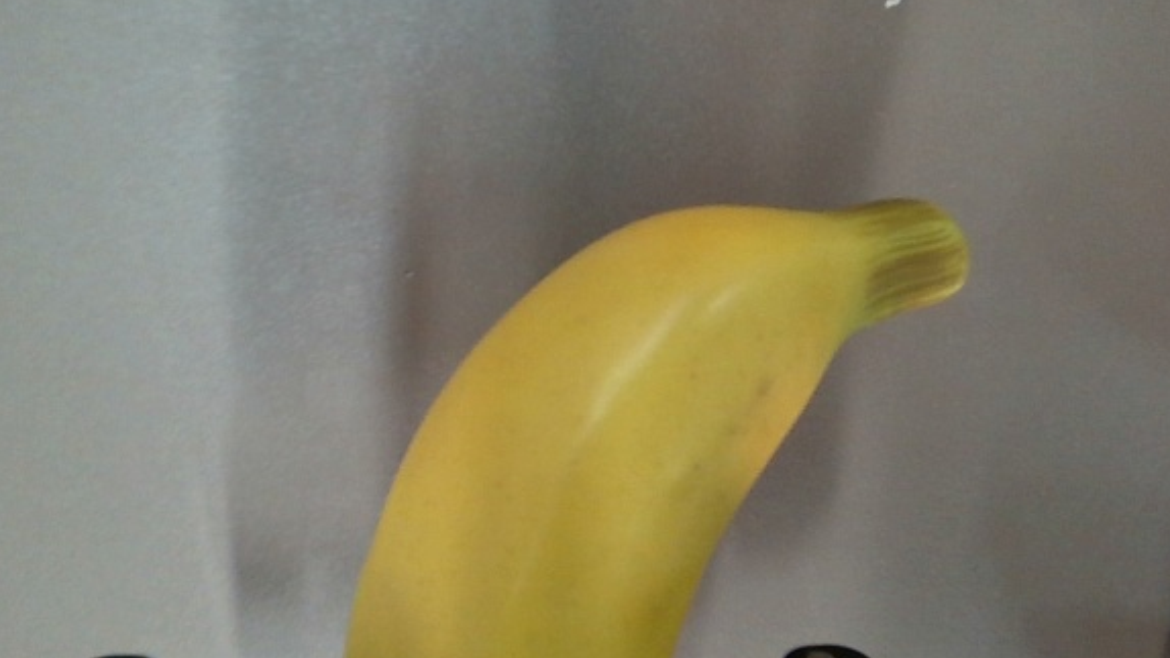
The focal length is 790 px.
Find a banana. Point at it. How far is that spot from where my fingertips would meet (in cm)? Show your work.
Where the fingertips would meet: pixel (494, 625), depth: about 16.4 cm
Banana: pixel (581, 465), depth: about 9.4 cm
Forward = object depth - fingertip depth = 9.4 - 16.4 = -7.0 cm
Right of the fingertips: about 1.5 cm
Down from the fingertips: about -4.6 cm
Total distance = sqrt(forward^2 + right^2 + down^2) = sqrt((-7.0)^2 + 1.5^2 + (-4.6)^2) = 8.5 cm
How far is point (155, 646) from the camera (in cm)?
16.7
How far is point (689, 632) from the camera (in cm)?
18.1
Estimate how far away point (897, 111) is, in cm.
16.0
